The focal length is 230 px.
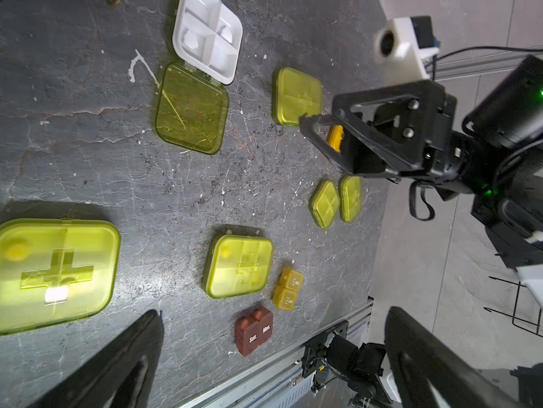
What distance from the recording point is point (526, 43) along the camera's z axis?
56.2 cm

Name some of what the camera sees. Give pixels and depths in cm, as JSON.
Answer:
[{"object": "yellow-green lid", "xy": [192, 107], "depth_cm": 22.1}, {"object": "closed yellow-green pillbox", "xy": [298, 95], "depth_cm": 30.9}]

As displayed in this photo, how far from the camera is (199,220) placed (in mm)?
256

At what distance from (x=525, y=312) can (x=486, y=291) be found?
77 millimetres

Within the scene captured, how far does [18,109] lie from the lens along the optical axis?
14.6 centimetres

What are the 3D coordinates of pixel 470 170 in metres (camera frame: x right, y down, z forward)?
(0.195, -0.031, 0.220)

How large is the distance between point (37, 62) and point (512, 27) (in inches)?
34.90

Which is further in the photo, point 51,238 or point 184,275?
point 184,275

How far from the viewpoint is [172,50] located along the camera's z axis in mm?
207

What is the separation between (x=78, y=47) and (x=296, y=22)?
269 mm

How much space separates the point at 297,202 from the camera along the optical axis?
1.264 ft

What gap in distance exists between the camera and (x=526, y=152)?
200 mm

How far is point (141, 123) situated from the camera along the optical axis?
19.8 centimetres

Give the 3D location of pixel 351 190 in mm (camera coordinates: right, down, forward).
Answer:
(172, -28, 488)

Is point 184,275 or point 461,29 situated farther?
point 461,29

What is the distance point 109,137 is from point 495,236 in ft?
1.243

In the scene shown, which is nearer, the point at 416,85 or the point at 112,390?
the point at 112,390

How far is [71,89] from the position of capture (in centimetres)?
16.2
